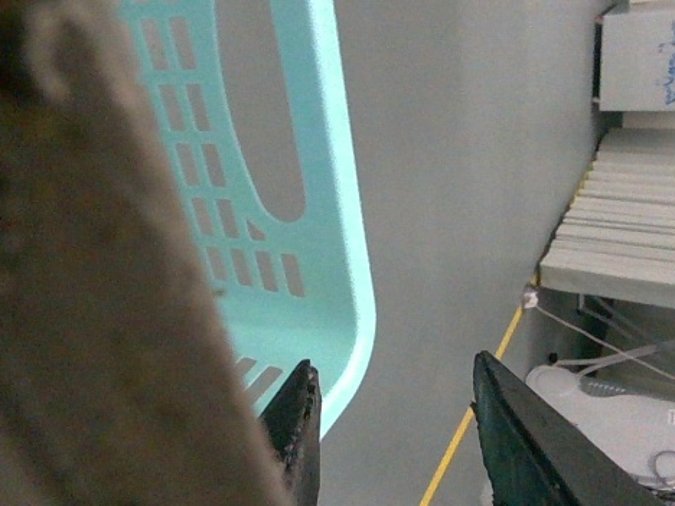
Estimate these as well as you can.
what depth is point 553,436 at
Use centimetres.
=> Roughly 7.4 cm
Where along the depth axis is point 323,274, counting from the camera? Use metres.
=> Roughly 0.268 m
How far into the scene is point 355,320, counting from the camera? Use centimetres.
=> Roughly 26.8 cm
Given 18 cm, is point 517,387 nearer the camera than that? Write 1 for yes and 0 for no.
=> 1
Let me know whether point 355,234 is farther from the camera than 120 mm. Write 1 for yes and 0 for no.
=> 1
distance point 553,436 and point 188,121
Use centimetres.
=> Roughly 22.5 cm
